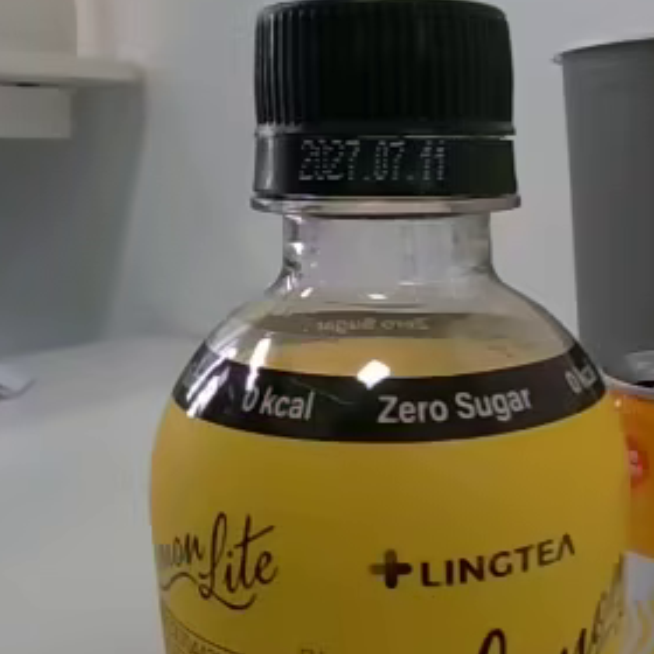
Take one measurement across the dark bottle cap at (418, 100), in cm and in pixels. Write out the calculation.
Physical size ≈ 3.1 cm
Endpoints: (258, 100), (510, 100)
Apparent size = 510 - 258 = 252 px
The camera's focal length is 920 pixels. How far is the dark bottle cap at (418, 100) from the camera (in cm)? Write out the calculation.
Depth = focal length · physical size / apparent size = 920 · 3.1 / 252 = 11.3 cm
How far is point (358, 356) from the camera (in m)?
0.104
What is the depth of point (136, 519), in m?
0.496
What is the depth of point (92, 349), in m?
0.907
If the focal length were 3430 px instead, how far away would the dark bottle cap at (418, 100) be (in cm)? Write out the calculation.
Depth = focal length · physical size / apparent size = 3430 · 3.1 / 252 = 42.2 cm
